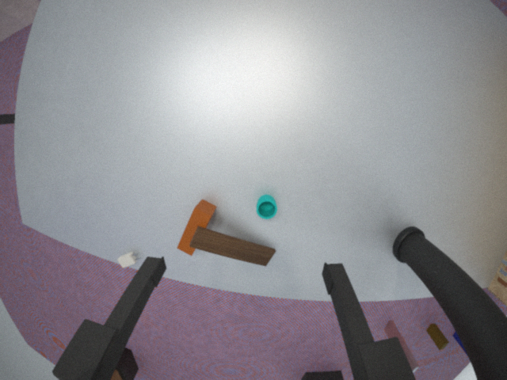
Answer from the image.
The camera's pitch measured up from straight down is 14 degrees.
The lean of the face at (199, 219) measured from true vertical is 90 degrees.
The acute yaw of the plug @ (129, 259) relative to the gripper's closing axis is 25 degrees.
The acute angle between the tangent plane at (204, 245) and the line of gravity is 70 degrees.
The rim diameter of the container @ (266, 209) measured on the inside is 3 centimeters.
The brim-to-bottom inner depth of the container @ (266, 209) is 3 centimeters.
